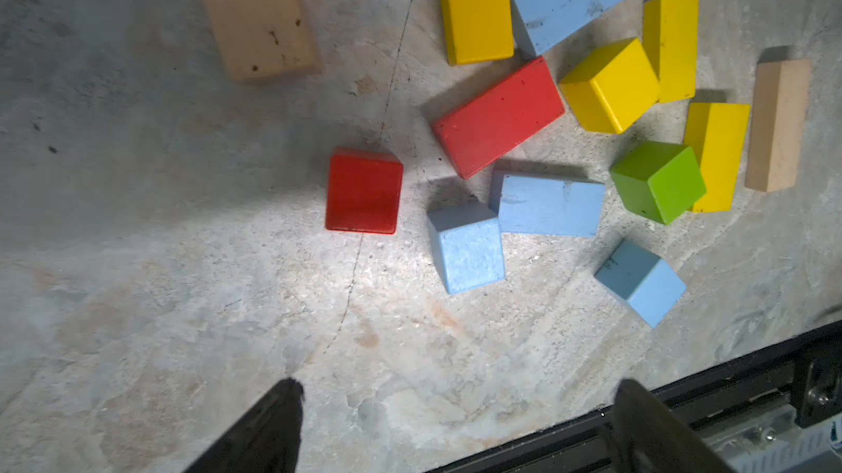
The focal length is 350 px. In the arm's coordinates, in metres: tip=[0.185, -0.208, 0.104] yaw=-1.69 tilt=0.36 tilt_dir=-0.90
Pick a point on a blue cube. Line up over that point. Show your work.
Blue cube: pixel (467, 247)
Spot straight below the gripper: (409, 254)
Offset right in the image ~ 0.023 m
Offset up in the image ~ 0.013 m
Image right, in the arm's axes = (cos(yaw), sin(yaw)) = (cos(-1.69), sin(-1.69)) = (-0.119, -0.993)
Image up, in the arm's axes = (-sin(yaw), cos(yaw)) = (0.993, -0.119)
Move = offset right * image right + offset up * image up = 0.023 * (-0.119, -0.993) + 0.013 * (0.993, -0.119) = (0.010, -0.024) m
Goal = tip + move = (0.185, -0.208) + (0.010, -0.024) = (0.195, -0.232) m
Length of the move = sqrt(0.010**2 + (-0.024)**2) = 0.026 m
Already lined up (within 0.02 m)? 0.026 >= 0.02, so no
